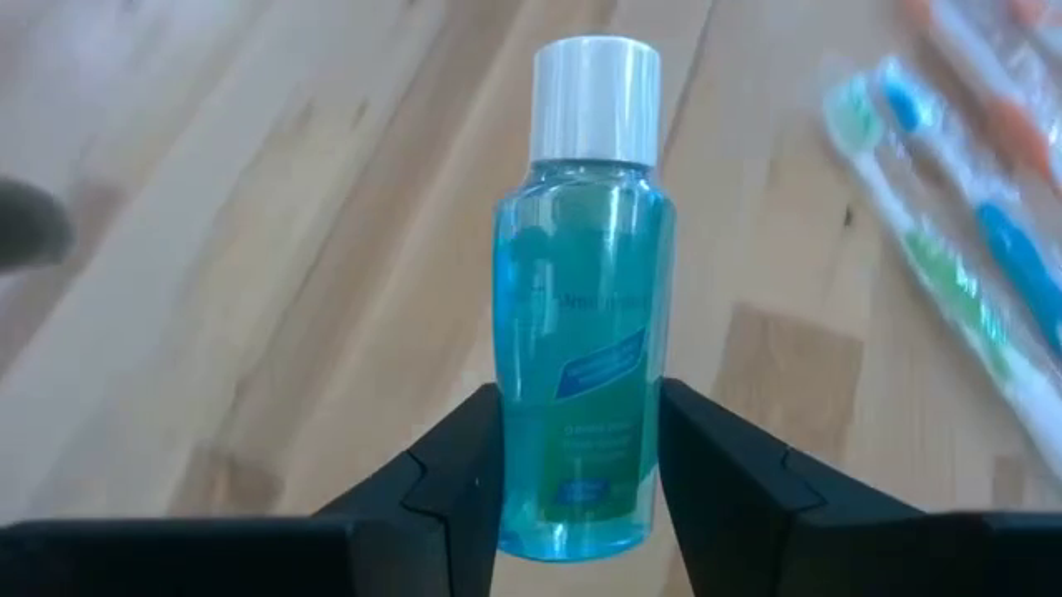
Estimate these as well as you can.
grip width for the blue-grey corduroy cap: Not in the image.
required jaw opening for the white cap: 2.1 cm.
